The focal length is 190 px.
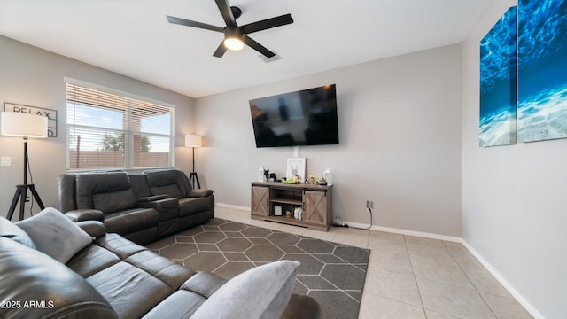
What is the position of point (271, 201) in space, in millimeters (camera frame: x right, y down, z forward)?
(-225, 792, 3662)

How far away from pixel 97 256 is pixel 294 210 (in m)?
2.72

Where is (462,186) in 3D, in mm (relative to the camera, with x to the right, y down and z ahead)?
(2484, 374, 2695)

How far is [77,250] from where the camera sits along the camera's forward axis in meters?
1.47

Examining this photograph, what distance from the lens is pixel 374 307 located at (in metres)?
1.55

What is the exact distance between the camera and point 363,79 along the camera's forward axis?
129 inches

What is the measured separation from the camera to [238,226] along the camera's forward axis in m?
3.34

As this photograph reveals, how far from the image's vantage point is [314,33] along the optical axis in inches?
99.3

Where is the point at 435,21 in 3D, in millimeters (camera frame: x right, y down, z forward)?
(1802, -1634, 2309)

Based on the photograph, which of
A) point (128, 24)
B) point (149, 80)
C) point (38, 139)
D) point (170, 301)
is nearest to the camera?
point (170, 301)

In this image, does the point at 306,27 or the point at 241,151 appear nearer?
the point at 306,27

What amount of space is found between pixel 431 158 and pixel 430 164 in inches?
3.6

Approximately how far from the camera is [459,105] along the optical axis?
2.72 meters

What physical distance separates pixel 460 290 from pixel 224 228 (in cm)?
298

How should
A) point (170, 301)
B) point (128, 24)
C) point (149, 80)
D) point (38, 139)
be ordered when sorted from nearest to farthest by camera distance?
point (170, 301) < point (128, 24) < point (38, 139) < point (149, 80)

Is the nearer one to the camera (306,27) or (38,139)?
(306,27)

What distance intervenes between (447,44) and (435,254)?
113 inches

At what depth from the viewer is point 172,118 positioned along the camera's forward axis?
186 inches

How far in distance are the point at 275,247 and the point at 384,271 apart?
1271 millimetres

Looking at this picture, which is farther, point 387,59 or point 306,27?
point 387,59

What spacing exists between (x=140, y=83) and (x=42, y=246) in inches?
148

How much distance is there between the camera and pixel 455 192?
2748 millimetres

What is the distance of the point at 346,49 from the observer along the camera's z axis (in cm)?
289
